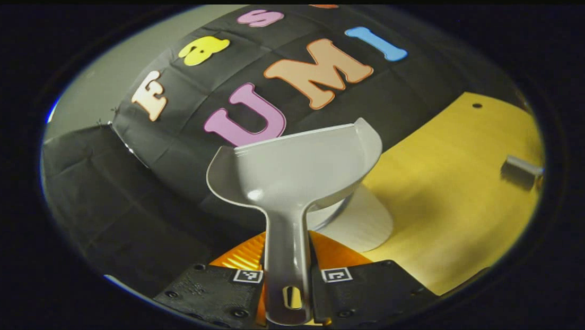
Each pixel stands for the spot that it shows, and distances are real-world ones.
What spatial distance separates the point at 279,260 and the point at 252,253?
1.8 cm

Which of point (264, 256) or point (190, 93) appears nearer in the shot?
point (264, 256)

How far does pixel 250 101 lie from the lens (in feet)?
1.696

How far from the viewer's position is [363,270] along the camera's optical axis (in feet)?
0.210

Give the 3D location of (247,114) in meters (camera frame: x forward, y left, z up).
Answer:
(0.539, 0.152, 0.195)

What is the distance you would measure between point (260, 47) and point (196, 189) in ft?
2.324

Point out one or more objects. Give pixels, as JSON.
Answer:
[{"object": "table", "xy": [444, 199]}, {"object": "white garbage bin", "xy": [359, 223]}, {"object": "grey dustpan", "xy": [296, 170]}]

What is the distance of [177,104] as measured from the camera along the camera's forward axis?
0.492 metres

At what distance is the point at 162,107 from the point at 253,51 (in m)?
0.423

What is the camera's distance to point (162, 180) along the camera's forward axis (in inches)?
25.82

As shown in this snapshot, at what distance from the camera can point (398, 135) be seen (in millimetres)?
589

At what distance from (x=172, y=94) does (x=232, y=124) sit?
290 millimetres

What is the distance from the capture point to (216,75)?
0.455 metres

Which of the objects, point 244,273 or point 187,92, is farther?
point 187,92

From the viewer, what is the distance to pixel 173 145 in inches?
22.66

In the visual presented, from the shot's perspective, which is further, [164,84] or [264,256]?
[164,84]

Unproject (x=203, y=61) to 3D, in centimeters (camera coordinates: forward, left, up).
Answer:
(42.0, 30.1, 40.9)

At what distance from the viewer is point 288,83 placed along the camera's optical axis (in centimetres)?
49.1
